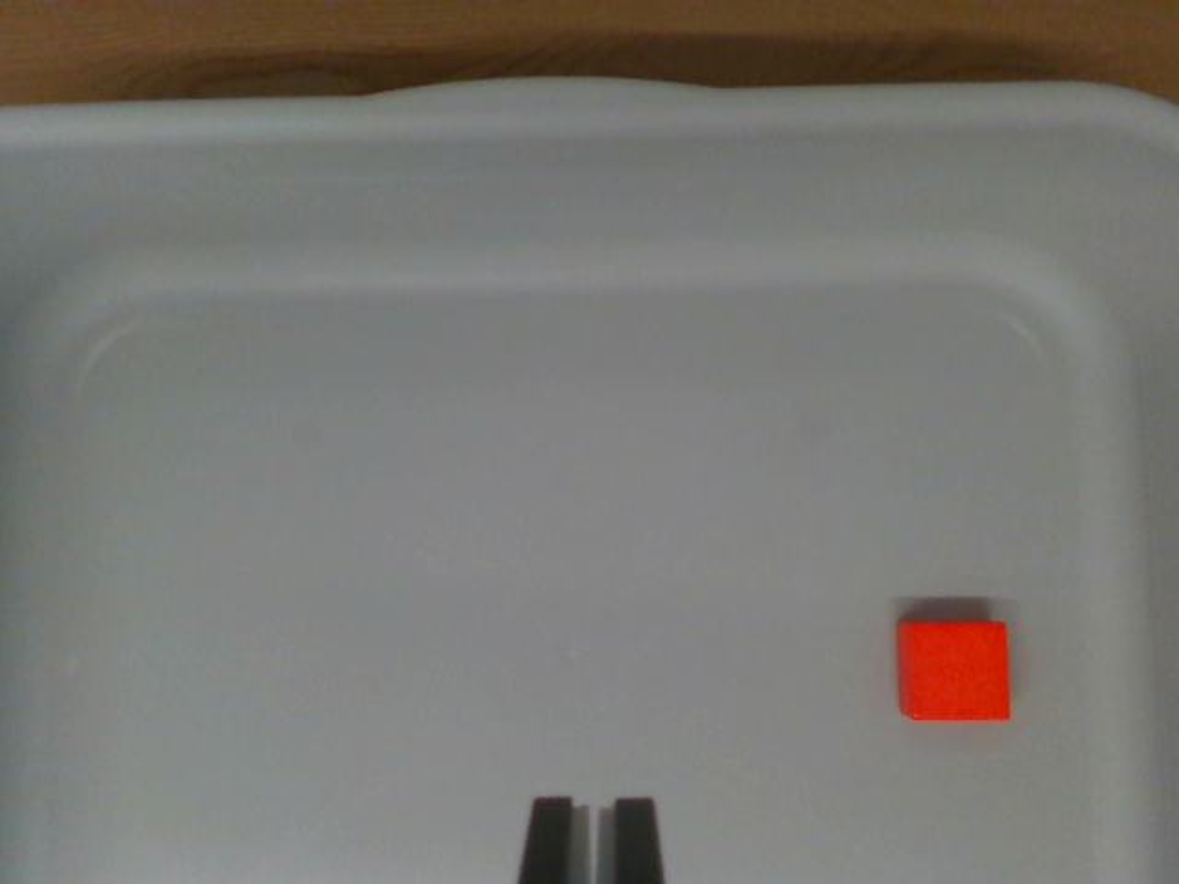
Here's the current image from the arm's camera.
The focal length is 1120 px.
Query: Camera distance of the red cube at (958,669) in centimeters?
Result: 51
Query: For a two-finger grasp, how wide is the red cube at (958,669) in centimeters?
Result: 5
